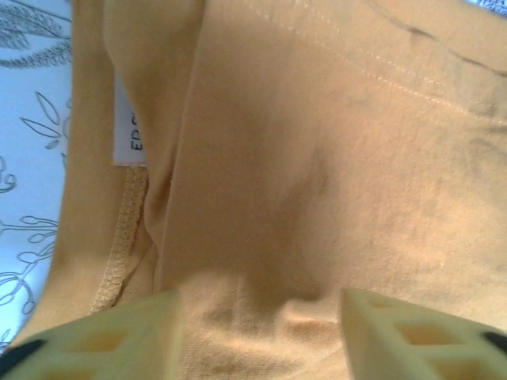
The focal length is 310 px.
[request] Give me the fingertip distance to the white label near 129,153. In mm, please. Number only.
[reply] 64
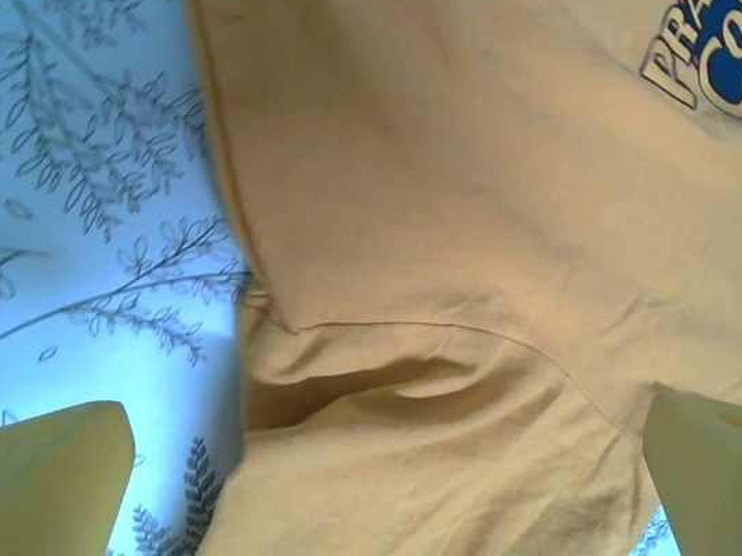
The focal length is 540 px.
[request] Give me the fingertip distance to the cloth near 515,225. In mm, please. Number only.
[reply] 109
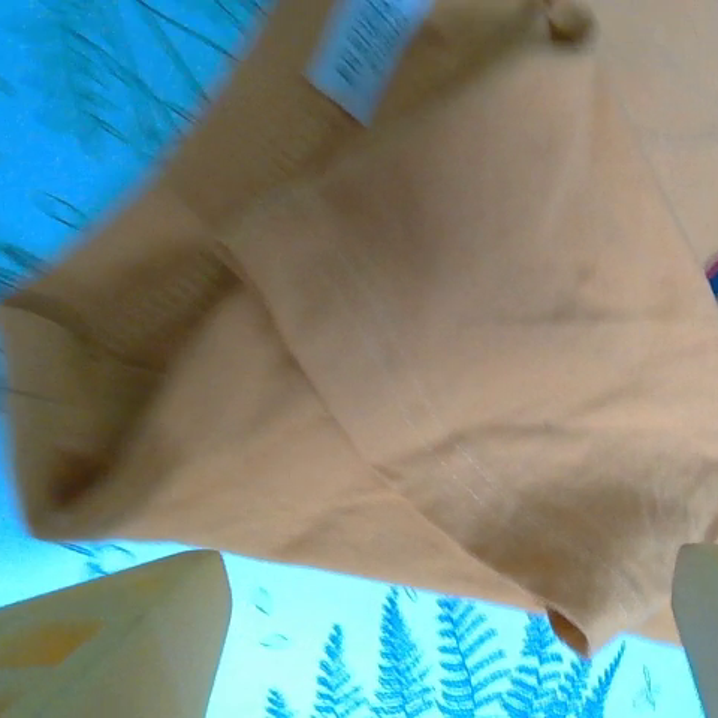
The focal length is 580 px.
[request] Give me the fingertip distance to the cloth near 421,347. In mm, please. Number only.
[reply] 68
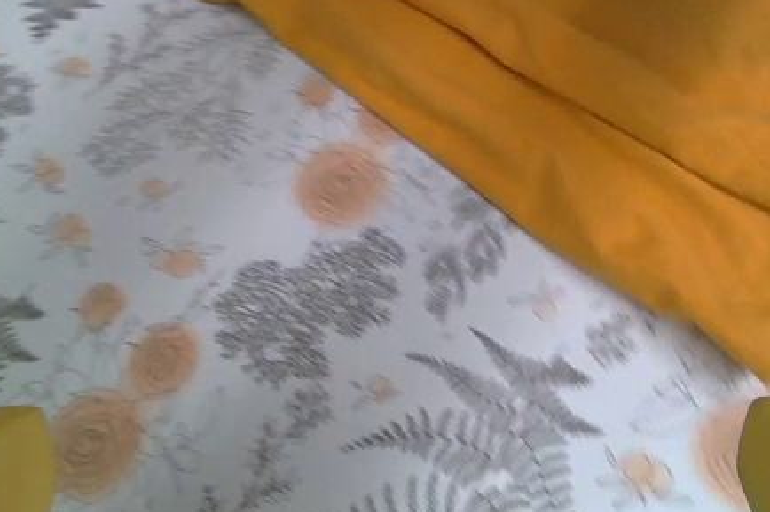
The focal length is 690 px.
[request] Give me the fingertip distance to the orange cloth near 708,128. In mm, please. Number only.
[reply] 246
